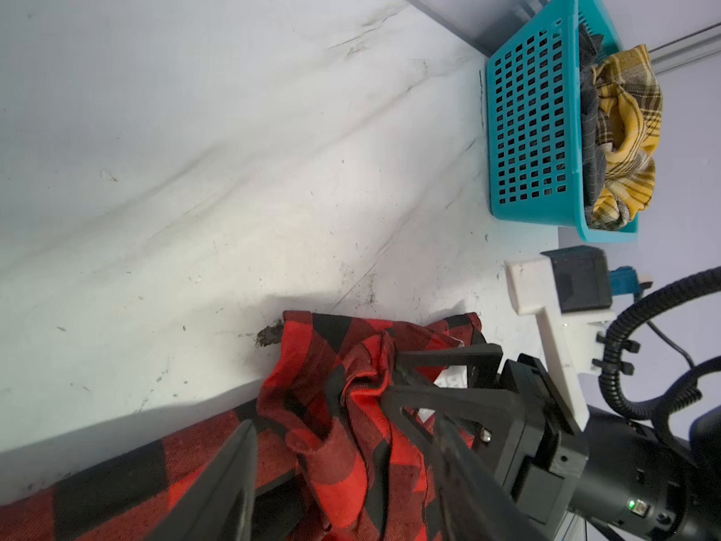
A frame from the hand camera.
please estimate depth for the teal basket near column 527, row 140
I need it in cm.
34.8 centimetres.
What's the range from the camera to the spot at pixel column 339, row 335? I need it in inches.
8.6 inches.
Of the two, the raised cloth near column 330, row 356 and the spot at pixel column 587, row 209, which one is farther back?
The spot at pixel column 587, row 209.
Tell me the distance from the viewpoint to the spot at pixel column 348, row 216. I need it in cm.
24.3 centimetres.
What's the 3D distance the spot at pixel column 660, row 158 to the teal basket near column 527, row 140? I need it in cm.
37.0 centimetres.
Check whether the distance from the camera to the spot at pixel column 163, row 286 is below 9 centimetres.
No.
